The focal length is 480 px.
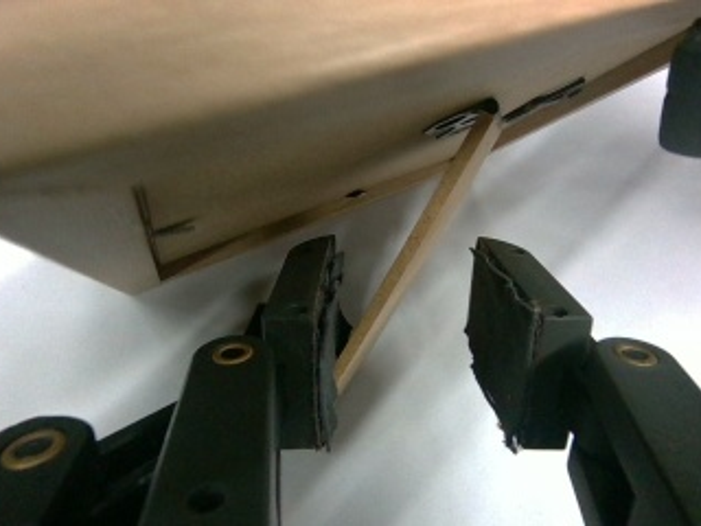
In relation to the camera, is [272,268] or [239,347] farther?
[272,268]

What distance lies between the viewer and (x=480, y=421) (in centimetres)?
13.4

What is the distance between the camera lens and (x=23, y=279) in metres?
0.133

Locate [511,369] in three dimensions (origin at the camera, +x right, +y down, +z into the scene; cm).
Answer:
(2.7, 1.8, 7.9)

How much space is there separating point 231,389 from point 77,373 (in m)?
0.084

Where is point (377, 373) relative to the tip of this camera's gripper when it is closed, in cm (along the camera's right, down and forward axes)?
(-0.4, 2.4, 2.2)

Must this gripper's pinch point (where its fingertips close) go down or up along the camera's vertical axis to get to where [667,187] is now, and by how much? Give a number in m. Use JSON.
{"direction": "up", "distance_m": 0.038}

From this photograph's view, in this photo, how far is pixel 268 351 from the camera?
69mm

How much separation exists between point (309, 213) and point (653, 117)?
0.546 ft

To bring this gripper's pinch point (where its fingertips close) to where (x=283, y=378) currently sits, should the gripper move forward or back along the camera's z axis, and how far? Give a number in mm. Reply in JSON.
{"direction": "back", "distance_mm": 41}

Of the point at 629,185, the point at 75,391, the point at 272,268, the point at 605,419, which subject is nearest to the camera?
the point at 605,419

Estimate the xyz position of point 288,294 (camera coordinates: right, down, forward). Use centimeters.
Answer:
(-1.0, 0.5, 7.9)

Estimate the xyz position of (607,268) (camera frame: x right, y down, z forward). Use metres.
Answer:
(0.091, 0.002, 0.165)

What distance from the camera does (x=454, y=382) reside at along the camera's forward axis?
0.138m

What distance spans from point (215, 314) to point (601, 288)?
5.01 inches

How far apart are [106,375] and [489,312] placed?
0.324 feet

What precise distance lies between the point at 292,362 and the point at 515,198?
0.128 m

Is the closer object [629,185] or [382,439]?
[382,439]

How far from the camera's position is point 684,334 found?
15.8cm

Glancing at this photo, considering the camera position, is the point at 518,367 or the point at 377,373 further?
the point at 377,373

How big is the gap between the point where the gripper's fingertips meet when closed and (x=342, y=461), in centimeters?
4.8

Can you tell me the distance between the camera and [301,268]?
0.088 meters

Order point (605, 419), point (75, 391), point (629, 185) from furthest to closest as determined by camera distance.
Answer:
1. point (629, 185)
2. point (75, 391)
3. point (605, 419)

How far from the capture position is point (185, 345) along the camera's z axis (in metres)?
0.131

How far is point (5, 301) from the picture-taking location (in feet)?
0.426

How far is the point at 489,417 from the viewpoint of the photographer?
0.441ft

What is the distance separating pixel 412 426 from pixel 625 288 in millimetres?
92
